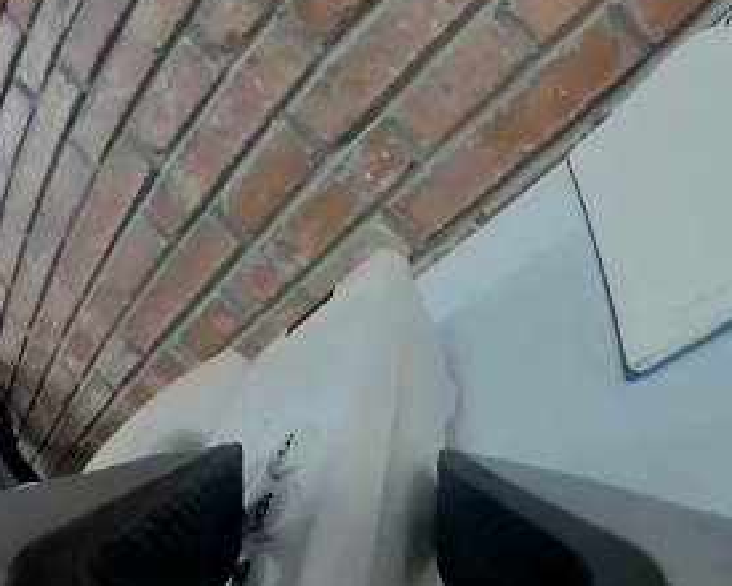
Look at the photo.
If you stretched a string from pixel (142, 211) straight to pixel (405, 118), how long would it be, in cm?
around 29 centimetres

How far is pixel (616, 265) located from pixel (126, 307), in cm?
around 51 centimetres

How much farther off is pixel (142, 211) than pixel (405, 118), in cm?
around 8 centimetres

In the actual world, pixel (145, 155) is how far from pixel (520, 312), in cm?
around 37 centimetres

Report the depth value at pixel (499, 158). Answer in cm.
around 31 centimetres

When you look at this picture and think about how far things are from the camera, which would you say is nearer, pixel (145, 155) or pixel (616, 265)?
pixel (616, 265)

Camera distance of pixel (520, 312), in cm?
around 22 centimetres

